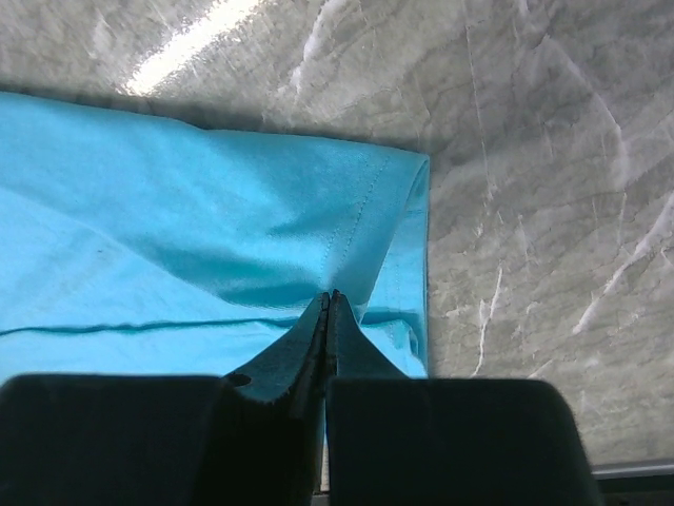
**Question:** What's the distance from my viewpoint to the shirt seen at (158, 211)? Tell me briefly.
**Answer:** Roughly 189 mm.

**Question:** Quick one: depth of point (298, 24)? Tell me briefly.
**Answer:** Roughly 137 mm from the viewpoint.

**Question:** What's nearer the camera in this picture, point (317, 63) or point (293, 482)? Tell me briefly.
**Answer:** Point (293, 482) is nearer.

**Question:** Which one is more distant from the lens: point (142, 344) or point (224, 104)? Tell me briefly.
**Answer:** Point (142, 344) is further away.

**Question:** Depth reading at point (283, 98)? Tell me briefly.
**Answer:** About 153 mm from the camera.

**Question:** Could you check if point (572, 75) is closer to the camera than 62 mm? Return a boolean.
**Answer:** False

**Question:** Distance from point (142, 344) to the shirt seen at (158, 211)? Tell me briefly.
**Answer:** Roughly 115 mm in a straight line.

